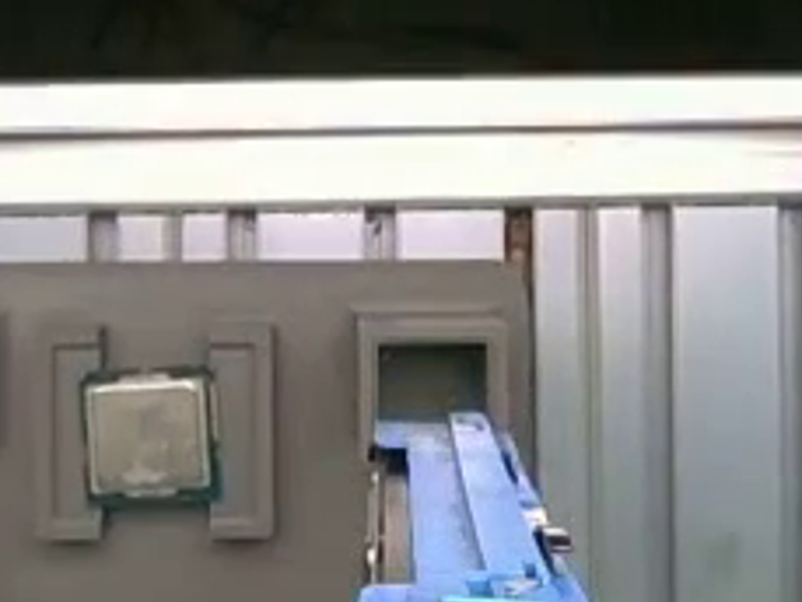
Rotating the image by a half turn, which half holds the CPU chip at (148, 435), right or left?
right
Which sits closer to the frame's right border: the disk or the CPU chip at (148, 435)?
the disk
With depth measured from the camera, does `depth(the CPU chip at (148, 435)) < depth(the disk)` hold?
no
If pixel size alone were used to judge real size, would that method overestimate or underestimate the CPU chip at (148, 435) relative to the disk?
underestimate
